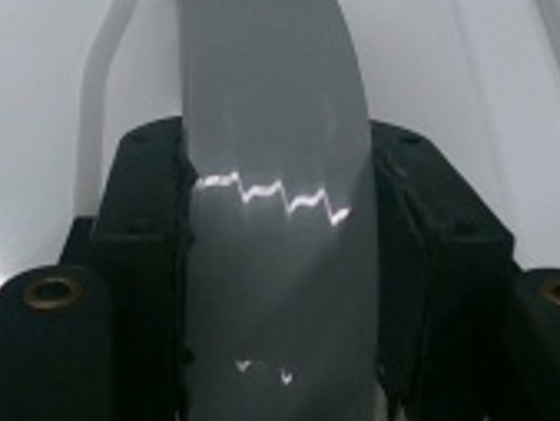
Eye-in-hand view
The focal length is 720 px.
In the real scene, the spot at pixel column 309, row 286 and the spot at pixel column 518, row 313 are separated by 2.6 cm, point to point.
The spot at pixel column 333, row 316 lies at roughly 9.0 cm from the camera.
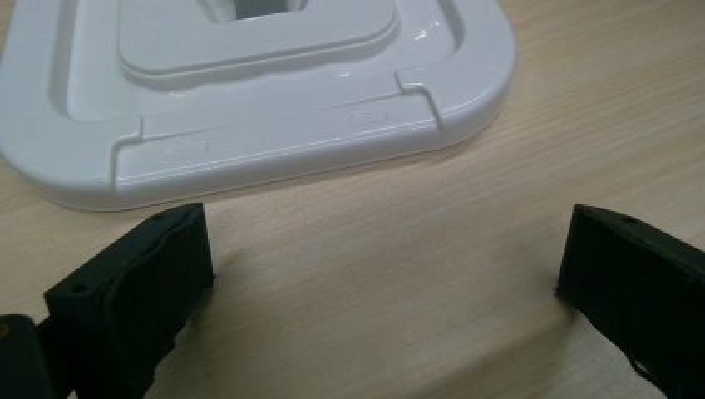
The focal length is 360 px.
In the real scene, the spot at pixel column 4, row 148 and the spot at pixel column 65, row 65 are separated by 3.7 cm, point to point.
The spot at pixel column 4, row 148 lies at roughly 10.3 cm from the camera.
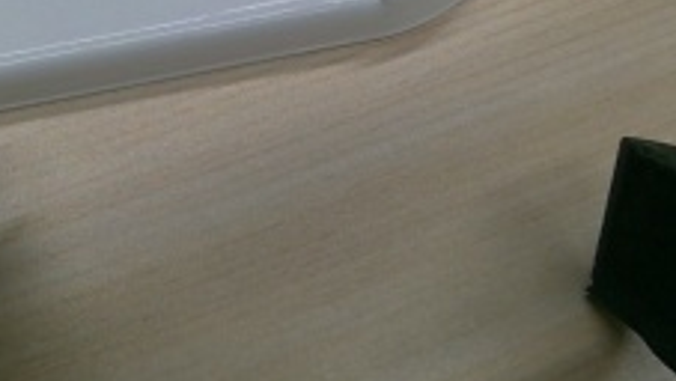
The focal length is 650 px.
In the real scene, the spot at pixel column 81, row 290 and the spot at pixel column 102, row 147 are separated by 2.3 cm, point to point.
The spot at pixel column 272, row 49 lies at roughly 10.8 cm from the camera.
